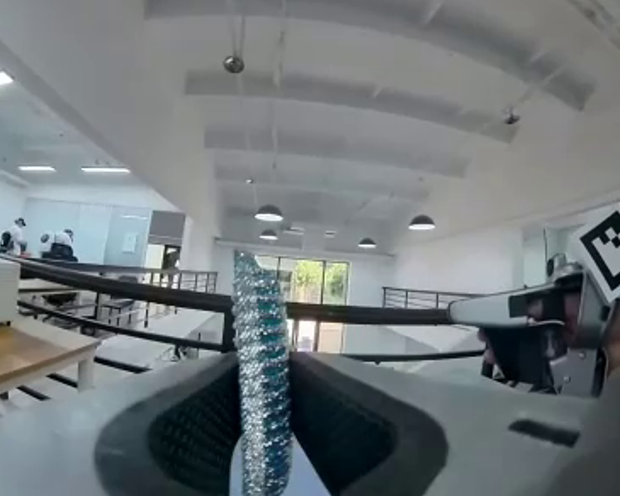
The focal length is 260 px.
The estimated depth of the spot at pixel 260,386 from the camera is 0.09 m.
The estimated depth of the spot at pixel 167,2 from the camera is 1.74 m.
From where the picture was taken, the spot at pixel 287,238 is about 7.74 m away.
From where the picture was taken, the spot at pixel 152,116 is about 2.54 m away.
The spot at pixel 167,2 and the spot at pixel 163,191 sit about 2.53 m from each other.
The picture puts the spot at pixel 153,167 at a depth of 2.90 m.
The depth at the spot at pixel 163,191 is 3.38 m.
